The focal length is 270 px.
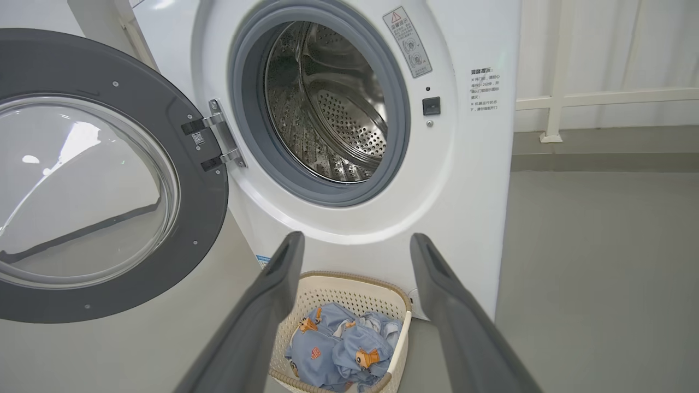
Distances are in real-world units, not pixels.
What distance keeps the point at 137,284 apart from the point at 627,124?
1.57 m

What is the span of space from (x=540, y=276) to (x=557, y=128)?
63.6 cm

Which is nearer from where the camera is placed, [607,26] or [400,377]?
[400,377]

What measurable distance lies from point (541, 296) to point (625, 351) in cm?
15.4

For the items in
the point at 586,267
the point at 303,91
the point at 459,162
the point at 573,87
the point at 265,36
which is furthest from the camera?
the point at 573,87

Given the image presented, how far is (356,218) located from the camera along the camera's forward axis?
0.51 metres

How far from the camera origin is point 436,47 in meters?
0.30

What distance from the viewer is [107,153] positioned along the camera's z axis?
15.92 inches

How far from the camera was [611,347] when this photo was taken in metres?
0.45

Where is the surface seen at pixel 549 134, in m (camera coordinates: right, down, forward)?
(0.741, -0.241, 0.968)

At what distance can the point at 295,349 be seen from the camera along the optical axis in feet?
1.70

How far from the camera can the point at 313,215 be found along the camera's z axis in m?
0.56

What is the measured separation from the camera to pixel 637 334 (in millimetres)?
449

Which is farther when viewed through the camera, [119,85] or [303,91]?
[303,91]

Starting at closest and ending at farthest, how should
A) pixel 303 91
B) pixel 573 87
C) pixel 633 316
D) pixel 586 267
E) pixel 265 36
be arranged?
pixel 265 36 → pixel 633 316 → pixel 586 267 → pixel 303 91 → pixel 573 87

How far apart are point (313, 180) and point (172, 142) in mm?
261

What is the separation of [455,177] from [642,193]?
32.73 inches

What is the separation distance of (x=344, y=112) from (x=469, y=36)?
1.672ft

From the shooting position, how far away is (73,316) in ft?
1.44

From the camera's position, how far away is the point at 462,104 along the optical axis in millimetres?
309

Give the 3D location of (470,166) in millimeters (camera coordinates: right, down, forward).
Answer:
(157, -42, 344)

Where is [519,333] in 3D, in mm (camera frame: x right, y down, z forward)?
(330, 258, 508)

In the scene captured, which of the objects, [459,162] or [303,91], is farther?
[303,91]
